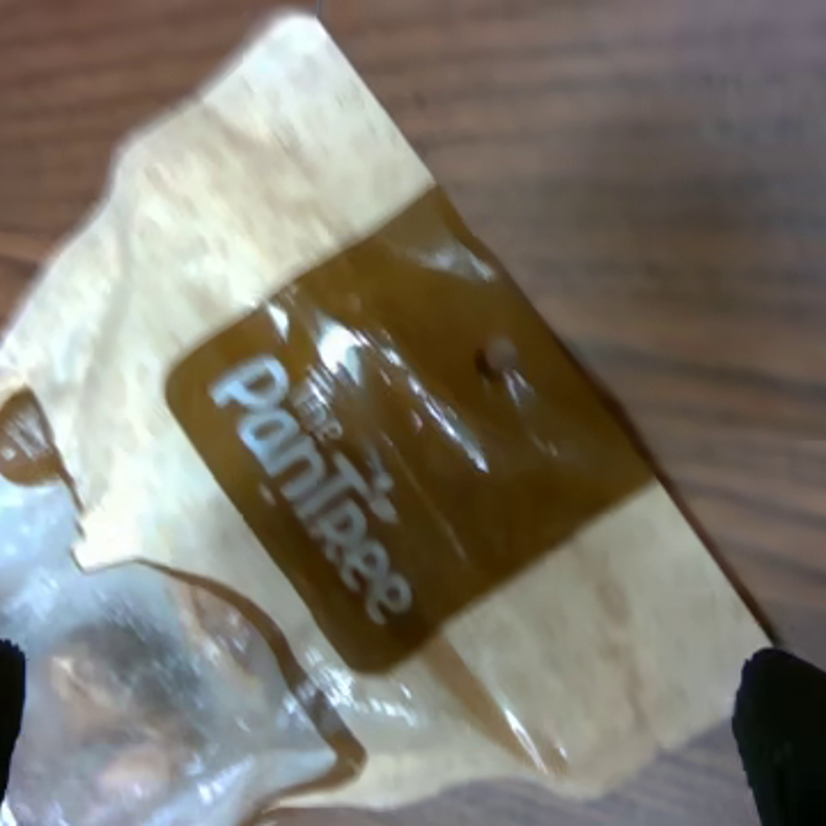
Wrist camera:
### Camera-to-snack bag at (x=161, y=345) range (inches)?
Around 6.1 in.

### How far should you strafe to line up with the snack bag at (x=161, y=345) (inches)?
Left 1.8 in.

